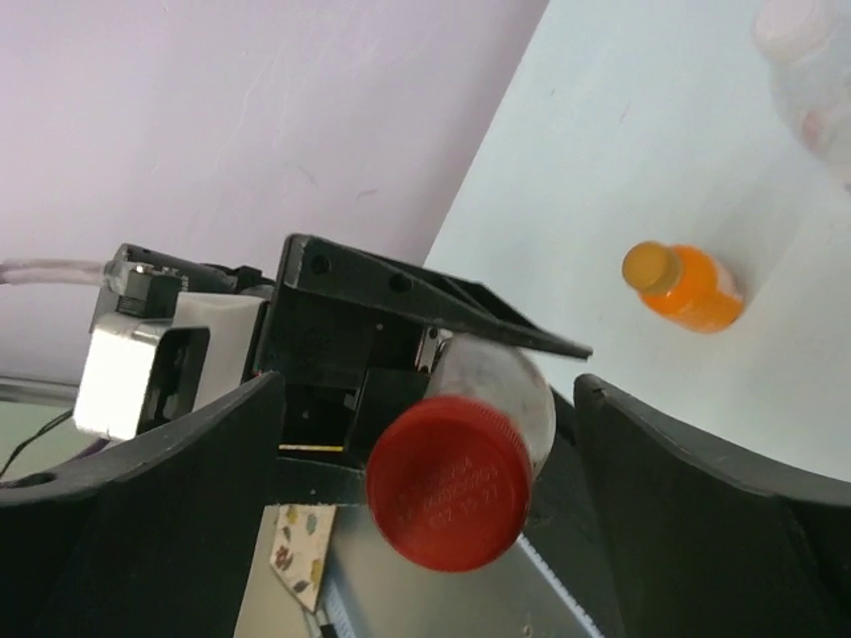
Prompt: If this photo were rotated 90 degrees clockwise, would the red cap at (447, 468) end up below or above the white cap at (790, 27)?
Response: Above

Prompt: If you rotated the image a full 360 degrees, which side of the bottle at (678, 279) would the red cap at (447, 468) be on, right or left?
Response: Left

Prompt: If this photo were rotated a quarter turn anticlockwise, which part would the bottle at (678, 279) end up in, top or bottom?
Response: Top

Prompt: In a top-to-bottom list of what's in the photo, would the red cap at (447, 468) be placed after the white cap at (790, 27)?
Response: Yes

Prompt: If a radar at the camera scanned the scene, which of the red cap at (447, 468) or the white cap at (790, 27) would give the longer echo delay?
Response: The white cap

